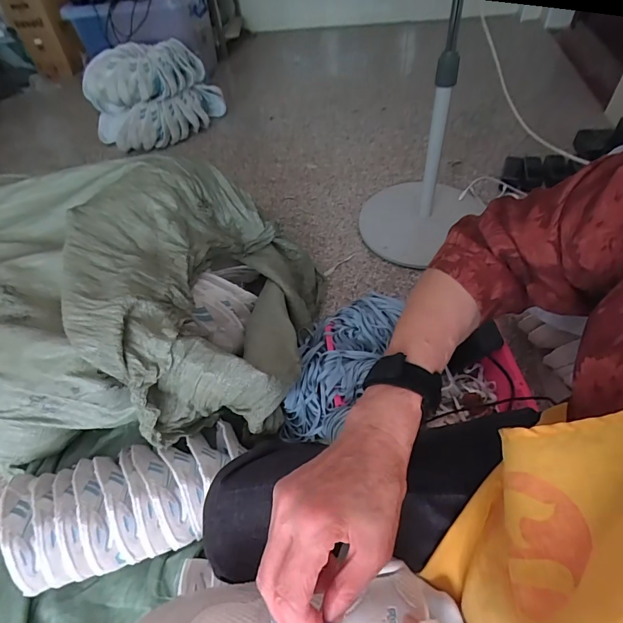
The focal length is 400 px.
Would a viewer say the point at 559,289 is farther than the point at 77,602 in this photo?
No

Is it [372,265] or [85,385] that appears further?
[372,265]

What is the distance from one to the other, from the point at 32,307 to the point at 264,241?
1.795 feet

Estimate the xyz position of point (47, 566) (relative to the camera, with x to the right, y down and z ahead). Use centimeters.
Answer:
(-42.4, 40.9, 63.8)

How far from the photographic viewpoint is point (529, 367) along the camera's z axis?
0.95m

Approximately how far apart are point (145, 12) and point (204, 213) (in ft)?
2.91

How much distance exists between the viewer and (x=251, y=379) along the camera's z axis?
0.65m

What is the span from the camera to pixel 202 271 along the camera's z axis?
0.91 metres

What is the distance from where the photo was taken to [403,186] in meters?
1.53

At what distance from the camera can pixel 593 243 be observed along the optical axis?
27.1cm

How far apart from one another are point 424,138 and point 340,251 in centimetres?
126.8

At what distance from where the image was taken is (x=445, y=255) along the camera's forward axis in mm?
367

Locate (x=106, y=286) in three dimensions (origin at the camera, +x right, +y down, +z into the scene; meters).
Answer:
(-0.371, -0.045, 0.717)

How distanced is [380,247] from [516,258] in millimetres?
962

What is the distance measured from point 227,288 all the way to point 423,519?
2.172 feet

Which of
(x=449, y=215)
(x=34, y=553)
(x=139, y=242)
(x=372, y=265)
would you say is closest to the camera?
(x=34, y=553)

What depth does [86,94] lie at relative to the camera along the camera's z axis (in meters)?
1.47

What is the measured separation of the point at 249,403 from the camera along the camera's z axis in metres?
0.69

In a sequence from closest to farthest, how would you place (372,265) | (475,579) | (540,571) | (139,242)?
1. (540,571)
2. (475,579)
3. (139,242)
4. (372,265)

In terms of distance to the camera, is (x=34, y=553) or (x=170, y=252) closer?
(x=34, y=553)

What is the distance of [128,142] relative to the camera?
1.52 metres

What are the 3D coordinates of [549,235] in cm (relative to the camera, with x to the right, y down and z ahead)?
(18.1, -5.8, 30.3)

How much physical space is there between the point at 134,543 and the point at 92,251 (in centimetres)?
52.3
